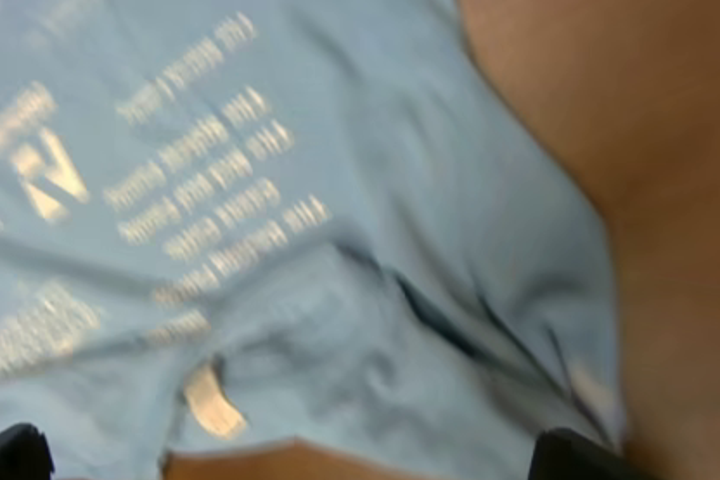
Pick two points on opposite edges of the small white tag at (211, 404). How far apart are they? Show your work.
True span ≈ 4.0 cm
Endpoints: (193, 374), (231, 438)
Apparent span = √((231 - 193)² + (438 - 374)²) = 74 px
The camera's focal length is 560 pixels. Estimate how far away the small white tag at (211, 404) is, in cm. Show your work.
Depth = focal length × true span / apparent span = 560 × 4.0 / 74 = 30.3 cm
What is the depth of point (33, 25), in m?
0.301
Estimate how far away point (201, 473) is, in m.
0.338
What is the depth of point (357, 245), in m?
0.270
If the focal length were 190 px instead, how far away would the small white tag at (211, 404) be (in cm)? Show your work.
Depth = focal length × true span / apparent span = 190 × 4.0 / 74 = 10.3 cm
